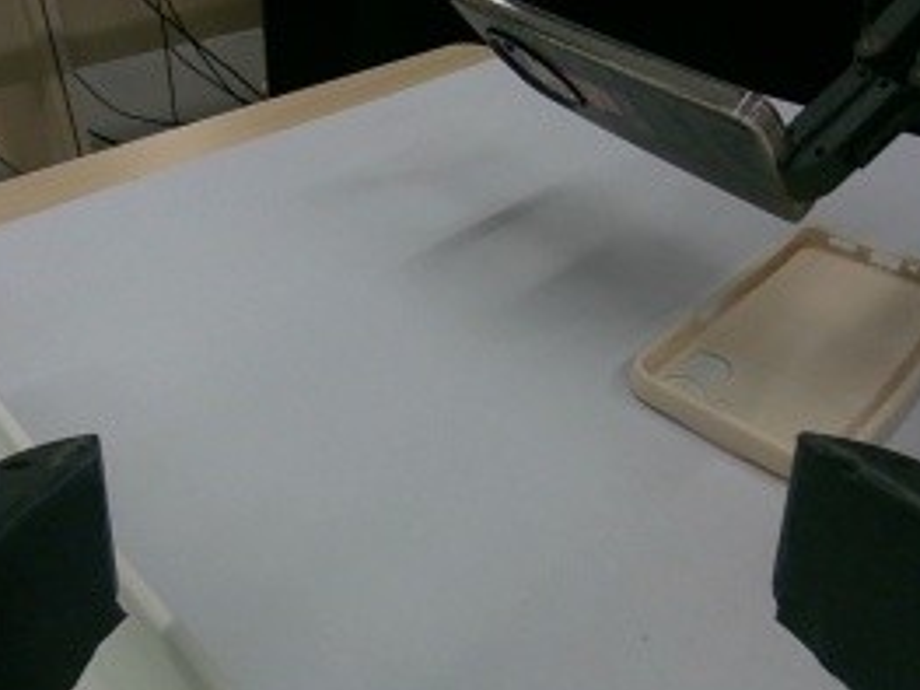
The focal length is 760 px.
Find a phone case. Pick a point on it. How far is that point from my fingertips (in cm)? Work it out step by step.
Where the fingertips would meet: at (448, 464), depth ≈ 11.4 cm
Phone case: at (809, 352), depth ≈ 31.3 cm
Forward = object depth - fingertip depth = 31.3 - 11.4 = 19.9 cm
Right of the fingertips ≈ 16.7 cm
Down from the fingertips ≈ -3.3 cm
Distance = √(forward² + right² + down²) = √(19.9² + 16.7² + (-3.3)²) = 26.2 cm
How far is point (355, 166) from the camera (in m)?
0.45
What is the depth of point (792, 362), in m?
0.31
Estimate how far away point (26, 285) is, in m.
0.34
